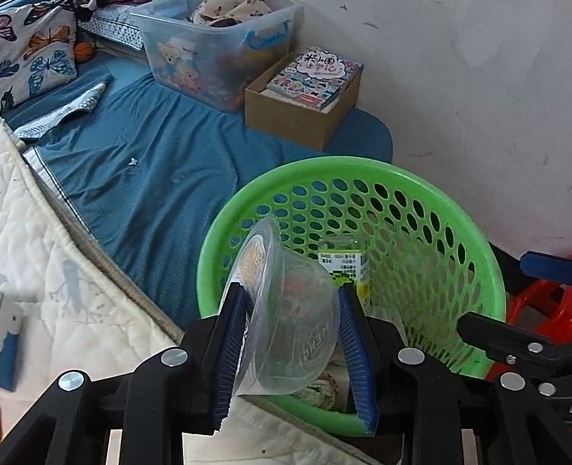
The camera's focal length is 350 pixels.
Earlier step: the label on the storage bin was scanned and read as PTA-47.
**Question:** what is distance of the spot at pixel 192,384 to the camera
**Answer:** The depth of the spot at pixel 192,384 is 0.076 meters.

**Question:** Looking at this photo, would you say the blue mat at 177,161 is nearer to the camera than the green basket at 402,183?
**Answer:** nope

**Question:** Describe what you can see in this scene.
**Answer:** A dark gripper holds a clear plastic item over a round green basket with holes in its sides, which already has a few things inside. Beside it is a white quilted surface, and behind it a blue cloth-covered area holds a clear storage tub and a small cardboard box. Some patterned fabric lies in the upper left.

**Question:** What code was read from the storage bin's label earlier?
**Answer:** PTA-47

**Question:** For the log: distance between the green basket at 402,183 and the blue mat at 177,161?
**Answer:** The distance separating the green basket at 402,183 and the blue mat at 177,161 is roughly 0.548 meters.

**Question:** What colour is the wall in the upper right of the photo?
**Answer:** The wall is a pale greyish white.

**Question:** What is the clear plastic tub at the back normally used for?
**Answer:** Storing household items

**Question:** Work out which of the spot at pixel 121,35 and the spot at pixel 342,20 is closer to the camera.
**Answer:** The spot at pixel 121,35 and the spot at pixel 342,20 differ in depth, and the closer of them is the spot at pixel 342,20.

